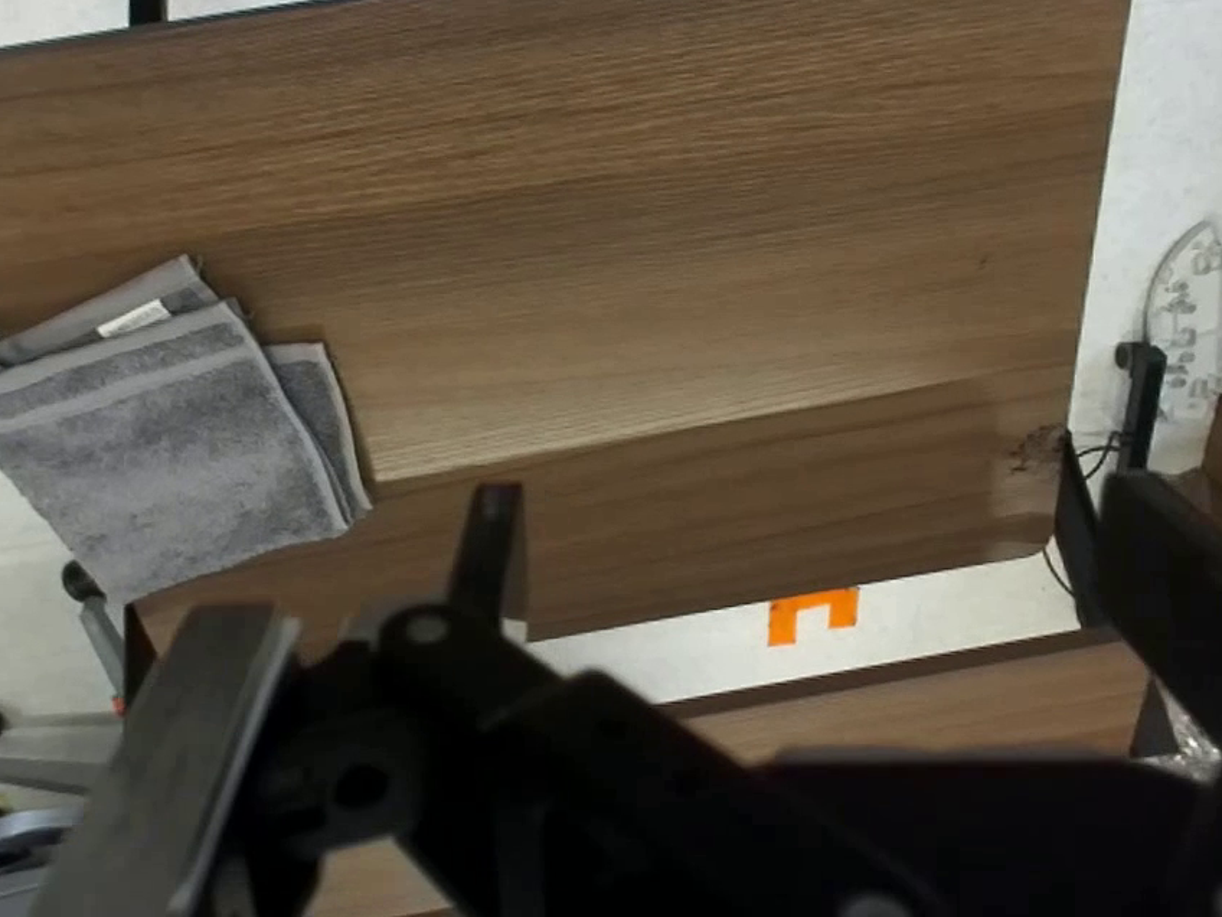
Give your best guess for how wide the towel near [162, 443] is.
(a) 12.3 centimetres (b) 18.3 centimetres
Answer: (b) 18.3 centimetres
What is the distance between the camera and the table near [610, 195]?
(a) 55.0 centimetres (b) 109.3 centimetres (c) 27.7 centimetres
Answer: (a) 55.0 centimetres
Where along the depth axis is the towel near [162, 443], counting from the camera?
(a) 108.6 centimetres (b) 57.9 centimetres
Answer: (b) 57.9 centimetres
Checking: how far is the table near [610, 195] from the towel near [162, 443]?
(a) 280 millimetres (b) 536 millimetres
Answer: (a) 280 millimetres
